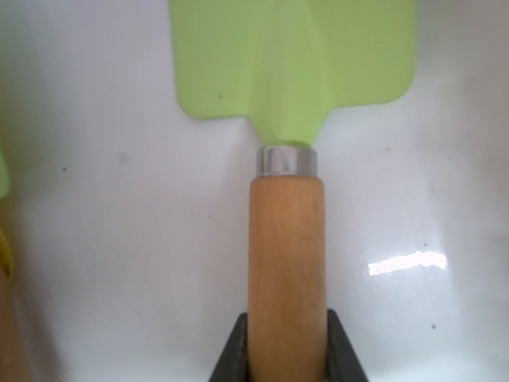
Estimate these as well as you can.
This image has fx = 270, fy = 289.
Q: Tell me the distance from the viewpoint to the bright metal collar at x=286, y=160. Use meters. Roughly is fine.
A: It's about 0.08 m away.
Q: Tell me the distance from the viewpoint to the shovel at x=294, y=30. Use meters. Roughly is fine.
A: It's about 0.08 m away.
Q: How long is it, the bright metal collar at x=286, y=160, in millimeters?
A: around 18 mm
